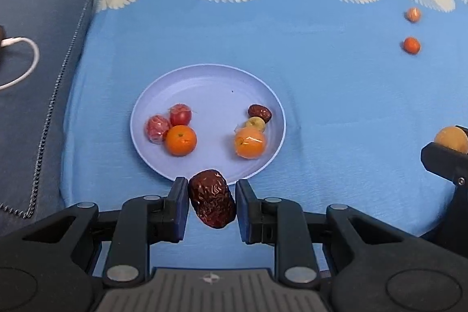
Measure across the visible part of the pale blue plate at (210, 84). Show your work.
Real size: about 20.6 cm
Opposite edges: (130, 118), (286, 127)
Size in pixels = sqrt((286 - 130)^2 + (127 - 118)^2) = 156 px
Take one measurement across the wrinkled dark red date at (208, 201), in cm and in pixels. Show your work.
Real size: about 1.9 cm
Opposite edges: (193, 208), (230, 192)
Size in pixels = sqrt((230 - 193)^2 + (208 - 192)^2) = 40 px
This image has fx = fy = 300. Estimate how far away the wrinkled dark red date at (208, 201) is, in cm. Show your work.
Distance from the camera = focal length * real size / size in pixels = 300 * 1.9 / 40 = 14.2 cm
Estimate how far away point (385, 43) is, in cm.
54.1
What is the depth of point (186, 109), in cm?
39.8
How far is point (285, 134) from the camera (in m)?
0.402
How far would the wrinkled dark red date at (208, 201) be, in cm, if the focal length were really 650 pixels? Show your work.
Distance from the camera = focal length * real size / size in pixels = 650 * 1.9 / 40 = 30.9 cm
